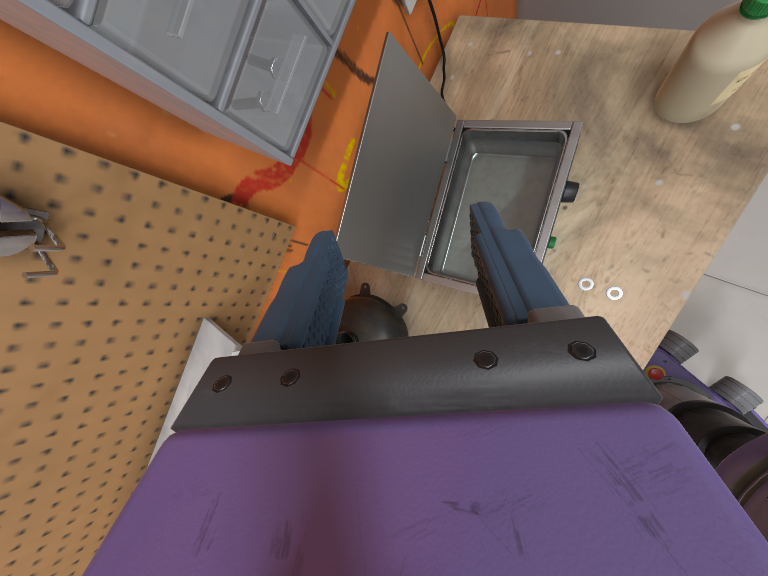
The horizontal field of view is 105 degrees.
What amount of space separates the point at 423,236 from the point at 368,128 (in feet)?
0.619

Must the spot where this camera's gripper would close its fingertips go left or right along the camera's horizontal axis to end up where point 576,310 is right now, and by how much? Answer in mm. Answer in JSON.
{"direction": "right", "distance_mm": 39}

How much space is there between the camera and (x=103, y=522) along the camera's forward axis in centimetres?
47.3

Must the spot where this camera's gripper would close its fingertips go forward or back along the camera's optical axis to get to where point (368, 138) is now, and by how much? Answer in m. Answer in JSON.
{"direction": "forward", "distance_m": 0.204}

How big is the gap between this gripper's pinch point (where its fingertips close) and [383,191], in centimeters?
26.5

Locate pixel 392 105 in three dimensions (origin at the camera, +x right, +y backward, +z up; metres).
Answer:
(0.011, -0.371, 0.230)

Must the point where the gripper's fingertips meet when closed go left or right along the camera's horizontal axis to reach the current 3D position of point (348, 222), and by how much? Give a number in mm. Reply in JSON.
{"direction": "left", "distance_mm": 54}

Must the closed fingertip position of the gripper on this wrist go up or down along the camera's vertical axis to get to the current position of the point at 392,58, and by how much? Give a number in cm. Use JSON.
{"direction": "up", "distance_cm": 25.2}

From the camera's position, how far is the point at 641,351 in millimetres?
499

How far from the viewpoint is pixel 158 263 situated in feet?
1.206

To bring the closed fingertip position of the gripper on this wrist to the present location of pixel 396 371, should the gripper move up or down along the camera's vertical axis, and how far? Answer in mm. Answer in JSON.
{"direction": "down", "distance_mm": 41}

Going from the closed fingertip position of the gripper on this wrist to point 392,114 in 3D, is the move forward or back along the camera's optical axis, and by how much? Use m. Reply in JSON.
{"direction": "forward", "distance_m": 0.223}

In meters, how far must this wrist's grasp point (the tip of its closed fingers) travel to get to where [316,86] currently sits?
0.229

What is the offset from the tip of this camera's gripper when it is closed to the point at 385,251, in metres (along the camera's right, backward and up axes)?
(-0.008, -0.273, 0.029)

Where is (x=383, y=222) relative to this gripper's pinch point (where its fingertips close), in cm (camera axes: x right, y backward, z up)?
(-1.1, -25.7, 6.7)

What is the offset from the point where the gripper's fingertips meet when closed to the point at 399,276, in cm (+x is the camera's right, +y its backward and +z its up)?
(2.7, -54.5, 0.3)

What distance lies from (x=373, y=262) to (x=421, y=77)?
0.843ft

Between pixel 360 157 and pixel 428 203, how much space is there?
0.516 feet

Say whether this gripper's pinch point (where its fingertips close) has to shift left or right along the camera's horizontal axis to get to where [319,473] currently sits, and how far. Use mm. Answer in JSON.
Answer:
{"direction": "left", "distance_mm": 21}

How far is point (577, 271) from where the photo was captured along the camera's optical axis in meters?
0.545
